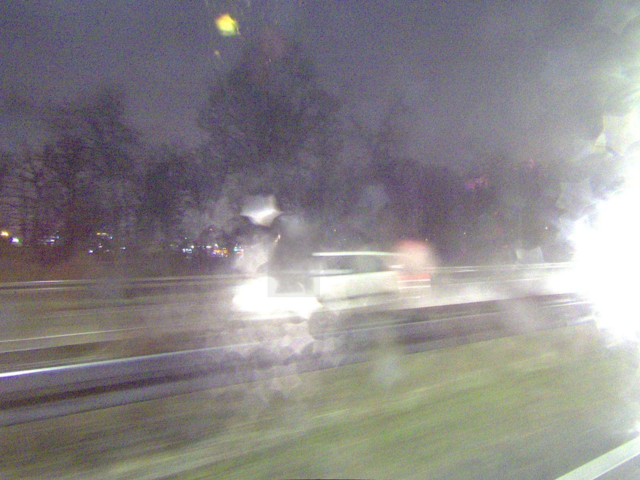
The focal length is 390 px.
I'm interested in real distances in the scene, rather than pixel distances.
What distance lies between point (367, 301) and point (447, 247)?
1761 cm

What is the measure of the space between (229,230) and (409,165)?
49.8ft

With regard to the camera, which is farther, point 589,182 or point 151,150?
point 589,182

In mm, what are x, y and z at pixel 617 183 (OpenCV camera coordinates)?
(26471, -4792, 34437)

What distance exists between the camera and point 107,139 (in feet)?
92.9

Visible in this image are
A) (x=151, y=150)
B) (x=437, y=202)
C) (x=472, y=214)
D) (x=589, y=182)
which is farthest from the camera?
(x=437, y=202)

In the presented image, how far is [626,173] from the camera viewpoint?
3558 centimetres

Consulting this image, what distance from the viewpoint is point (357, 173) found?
28.0m

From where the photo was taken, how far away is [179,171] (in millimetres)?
28396

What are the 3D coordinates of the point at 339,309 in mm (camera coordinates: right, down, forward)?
(406, 1378, 8120)

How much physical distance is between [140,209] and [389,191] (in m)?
16.5

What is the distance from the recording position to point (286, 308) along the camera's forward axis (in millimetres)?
8532

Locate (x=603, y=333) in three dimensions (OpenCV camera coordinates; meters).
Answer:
(4.16, 1.32, 5.67)

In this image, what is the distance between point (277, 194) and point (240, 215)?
811 cm

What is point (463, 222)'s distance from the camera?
25.0m

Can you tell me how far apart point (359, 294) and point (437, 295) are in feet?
8.43

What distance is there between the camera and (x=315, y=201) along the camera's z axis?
33652mm

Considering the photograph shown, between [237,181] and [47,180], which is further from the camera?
[47,180]

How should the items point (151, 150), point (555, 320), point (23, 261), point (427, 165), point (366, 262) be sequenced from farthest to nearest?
point (151, 150)
point (427, 165)
point (23, 261)
point (366, 262)
point (555, 320)

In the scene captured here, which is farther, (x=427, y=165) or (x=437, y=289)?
(x=427, y=165)

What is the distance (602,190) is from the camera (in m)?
35.4

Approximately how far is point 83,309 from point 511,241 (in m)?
21.9

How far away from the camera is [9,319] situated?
1011 centimetres
